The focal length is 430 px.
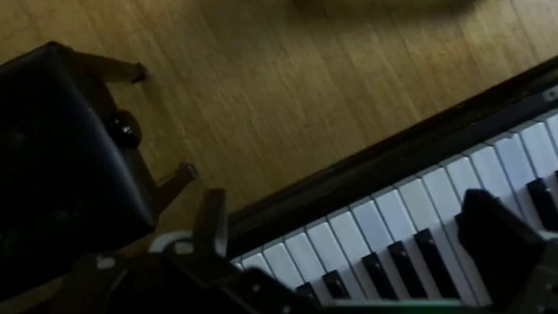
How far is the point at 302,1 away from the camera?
3.655ft

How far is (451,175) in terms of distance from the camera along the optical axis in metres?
0.407

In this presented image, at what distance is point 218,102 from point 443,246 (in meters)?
0.825

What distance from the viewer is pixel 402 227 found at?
417mm

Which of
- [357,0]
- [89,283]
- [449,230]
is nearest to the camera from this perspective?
[89,283]

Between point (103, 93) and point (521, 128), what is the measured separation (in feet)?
2.100

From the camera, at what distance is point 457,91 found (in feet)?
3.741

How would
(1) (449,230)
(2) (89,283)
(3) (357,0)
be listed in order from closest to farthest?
(2) (89,283)
(1) (449,230)
(3) (357,0)

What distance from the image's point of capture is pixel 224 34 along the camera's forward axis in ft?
3.685

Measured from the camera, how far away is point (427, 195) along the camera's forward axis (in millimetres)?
411

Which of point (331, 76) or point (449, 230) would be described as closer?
point (449, 230)

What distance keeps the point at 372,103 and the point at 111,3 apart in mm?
726

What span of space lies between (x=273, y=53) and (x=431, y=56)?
0.404 metres

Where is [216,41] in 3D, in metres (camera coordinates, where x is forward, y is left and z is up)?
(1.125, 0.163, 0.302)

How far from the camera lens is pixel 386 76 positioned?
1.137 metres

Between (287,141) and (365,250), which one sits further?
(287,141)

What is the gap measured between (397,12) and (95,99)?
2.572 ft

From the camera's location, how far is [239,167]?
117.1cm

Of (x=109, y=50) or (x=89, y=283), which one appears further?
(x=109, y=50)

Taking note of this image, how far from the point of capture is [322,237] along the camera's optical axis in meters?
0.417

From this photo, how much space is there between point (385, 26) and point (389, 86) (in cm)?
15.1

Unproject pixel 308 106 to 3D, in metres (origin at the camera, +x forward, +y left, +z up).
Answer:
(1.146, -0.077, 0.133)

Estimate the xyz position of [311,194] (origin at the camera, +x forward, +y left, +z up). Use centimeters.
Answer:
(44.9, -3.2, -3.9)
